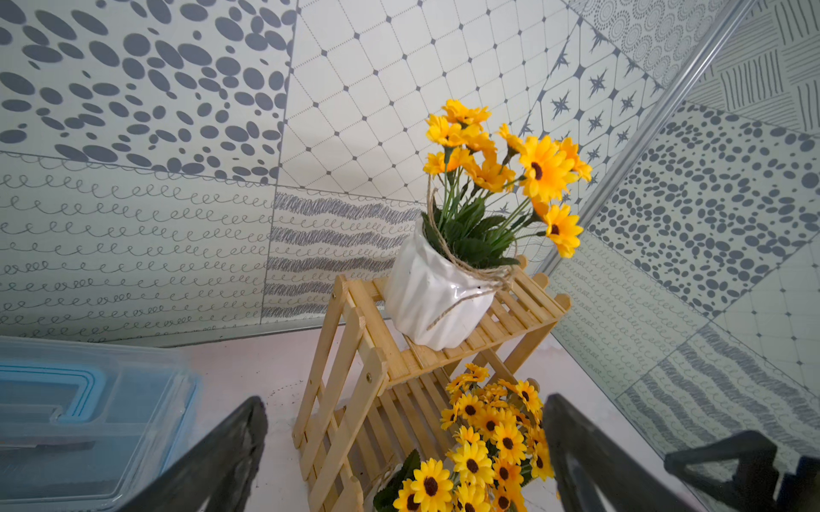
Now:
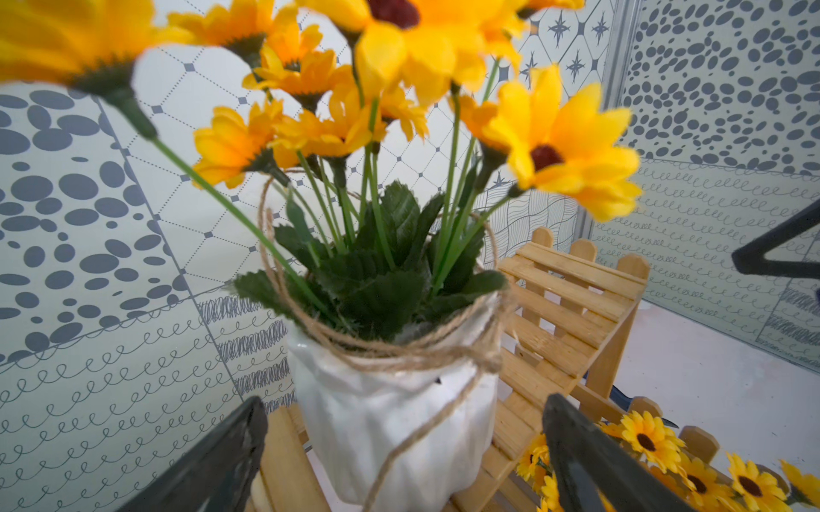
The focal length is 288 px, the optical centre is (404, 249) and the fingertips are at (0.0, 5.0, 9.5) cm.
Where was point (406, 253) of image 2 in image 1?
[475, 234]
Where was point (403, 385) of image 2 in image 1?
[468, 282]
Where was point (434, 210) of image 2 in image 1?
[495, 222]
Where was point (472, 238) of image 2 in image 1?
[509, 242]
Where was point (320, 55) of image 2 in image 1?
[483, 132]
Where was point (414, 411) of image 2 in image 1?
[464, 294]
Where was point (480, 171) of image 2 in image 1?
[527, 219]
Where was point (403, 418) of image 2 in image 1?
[459, 295]
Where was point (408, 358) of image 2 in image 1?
[474, 273]
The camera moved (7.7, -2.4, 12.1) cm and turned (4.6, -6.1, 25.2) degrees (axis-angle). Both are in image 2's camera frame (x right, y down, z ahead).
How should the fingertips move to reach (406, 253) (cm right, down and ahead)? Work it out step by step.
Same point in image 1: (475, 234)
Lens distortion: small
Without the rotation = (475, 234) rotated by (-4.6, 6.1, -25.2) degrees = (498, 220)
Parallax in x = 498 - 406 = 92 px
Pixels from centre = 498 - 404 = 94 px
Depth = (focal length · move right - pixels from centre · move ahead) / parallax = (288 · 7.7 - 94 · 12.1) / 92 = (2217.6 - 1137.4) / 92 = 1080.2 / 92 = 11.7 cm
Right of the camera = (x - centre x) · depth / focal length = (406 - 404) · 11.7 / 288 = 0.1 cm
Down from the camera = (y - centre y) · depth / focal length = (253 - 249) · 11.7 / 288 = 0.2 cm
From the fingertips = (right, down, depth) - fingertips = (0.1, 0.2, 11.7) - (0.0, 5.0, 9.5) = (0.1, -4.8, 2.2) cm
Would closing now pinch that exact spot? no
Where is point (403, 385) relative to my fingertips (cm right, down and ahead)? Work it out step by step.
Same point in image 1: (468, 282)
Lens distortion: small
Without the rotation = (468, 282) rotated by (-4.6, 6.1, -25.2) degrees = (514, 268)
Parallax in y = 268 - 385 = -117 px
Pixels from centre = 268 - 249 = 19 px
Depth = (focal length · move down - pixels from centre · move ahead) / parallax = (288 · (-2.4) - 19 · 12.1) / (-117) = (-691.2 - 229.9) / (-117) = -921.1 / (-117) = 7.9 cm
Right of the camera ≈ 0.0 cm
Down from the camera ≈ 3.5 cm
From the fingertips = (right, down, depth) - fingertips = (0.0, 3.5, 7.9) - (0.0, 5.0, 9.5) = (0.0, -1.5, -1.6) cm
Would closing now pinch that exact spot? no
